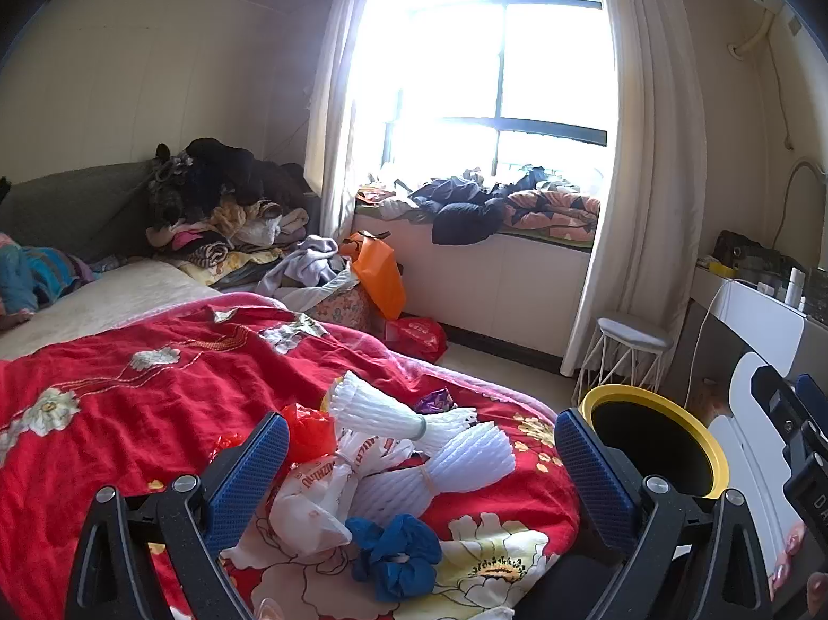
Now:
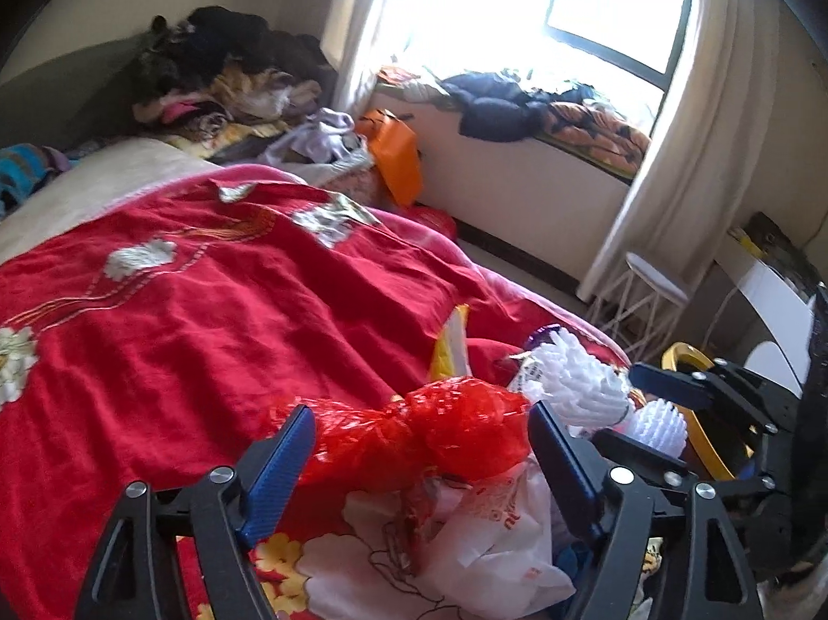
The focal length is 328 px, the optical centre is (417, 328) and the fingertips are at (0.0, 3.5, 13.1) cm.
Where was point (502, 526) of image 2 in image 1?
[300, 483]
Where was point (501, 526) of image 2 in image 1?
[300, 483]
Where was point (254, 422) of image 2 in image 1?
[209, 445]
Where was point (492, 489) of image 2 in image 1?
[305, 465]
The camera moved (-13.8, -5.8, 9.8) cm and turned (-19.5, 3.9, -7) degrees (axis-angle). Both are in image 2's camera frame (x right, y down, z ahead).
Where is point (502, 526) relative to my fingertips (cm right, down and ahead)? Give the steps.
Match in image 1: (300, 483)
Lens distortion: too large to triangulate
Estimated depth ≈ 11.6 cm
Right of the camera ≈ 3.6 cm
Down from the camera ≈ 8.4 cm
Offset = (right, down, depth) − fingertips = (3.6, 8.4, 11.6) − (0.0, 3.5, 13.1) = (3.6, 4.9, -1.5) cm
Between the fingers? no
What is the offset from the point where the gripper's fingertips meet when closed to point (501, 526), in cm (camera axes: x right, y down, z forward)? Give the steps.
Match in image 1: (300, 483)
Lens distortion: too large to triangulate
Estimated depth ≈ 11.6 cm
Right of the camera ≈ 3.5 cm
Down from the camera ≈ 8.4 cm
Offset = (right, down, depth) − fingertips = (3.5, 8.4, 11.6) − (0.0, 3.5, 13.1) = (3.5, 4.9, -1.5) cm
Between the fingers? no
